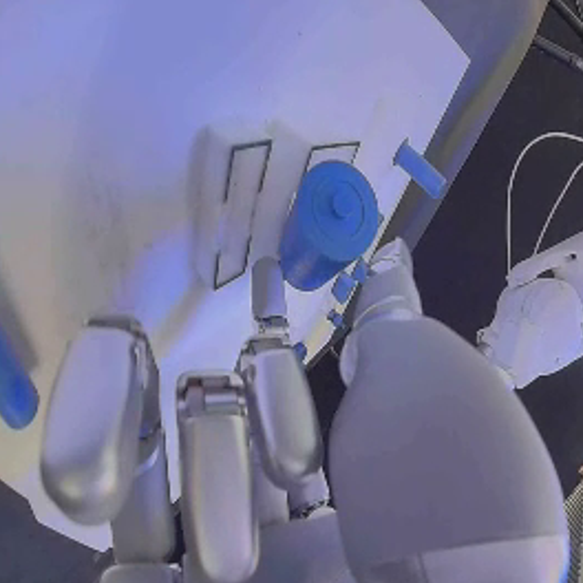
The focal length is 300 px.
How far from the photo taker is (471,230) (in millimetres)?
637

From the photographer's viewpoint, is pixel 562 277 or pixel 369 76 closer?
pixel 369 76

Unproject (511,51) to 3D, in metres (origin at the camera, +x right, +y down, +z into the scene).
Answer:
(0.319, -0.312, 0.327)

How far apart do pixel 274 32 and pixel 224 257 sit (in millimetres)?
71

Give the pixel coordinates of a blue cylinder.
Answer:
(327, 219)

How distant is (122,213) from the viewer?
0.282 feet

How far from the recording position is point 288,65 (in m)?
0.101

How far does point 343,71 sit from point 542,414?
114.5 centimetres

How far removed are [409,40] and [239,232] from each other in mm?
132

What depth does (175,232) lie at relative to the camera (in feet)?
0.357

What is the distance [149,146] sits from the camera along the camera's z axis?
8.1 cm

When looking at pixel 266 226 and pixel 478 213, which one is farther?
pixel 478 213

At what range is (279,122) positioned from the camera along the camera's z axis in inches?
4.58

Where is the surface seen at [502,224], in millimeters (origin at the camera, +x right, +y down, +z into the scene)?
(492, -144, 588)

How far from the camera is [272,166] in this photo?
11.2 centimetres

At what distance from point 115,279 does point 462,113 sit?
1.324 feet

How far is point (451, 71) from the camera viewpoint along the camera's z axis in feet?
0.699

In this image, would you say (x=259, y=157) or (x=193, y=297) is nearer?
(x=259, y=157)
